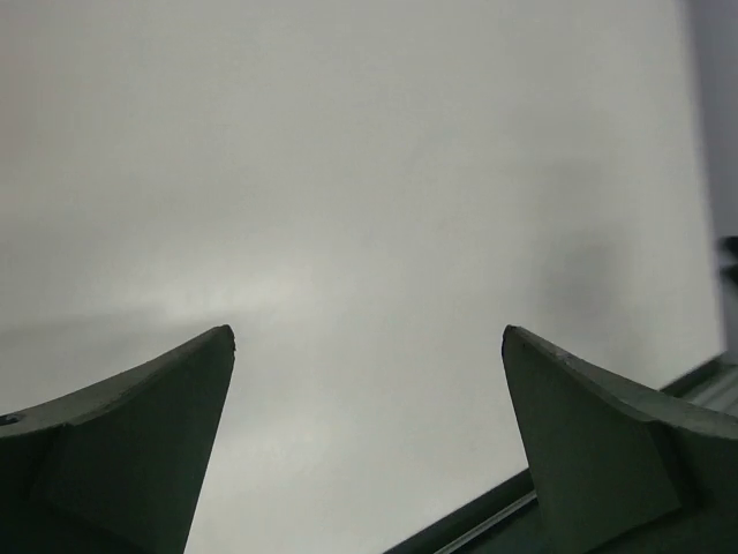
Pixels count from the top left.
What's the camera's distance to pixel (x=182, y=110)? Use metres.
approx. 0.270 m

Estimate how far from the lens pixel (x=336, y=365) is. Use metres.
approx. 0.316 m

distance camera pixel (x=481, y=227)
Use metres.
approx. 0.401 m

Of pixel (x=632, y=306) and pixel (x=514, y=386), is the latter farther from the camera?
no

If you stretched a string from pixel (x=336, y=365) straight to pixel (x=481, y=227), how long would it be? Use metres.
approx. 0.183 m

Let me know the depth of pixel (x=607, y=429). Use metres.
approx. 0.083 m

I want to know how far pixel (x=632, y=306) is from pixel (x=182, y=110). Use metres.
approx. 0.515 m

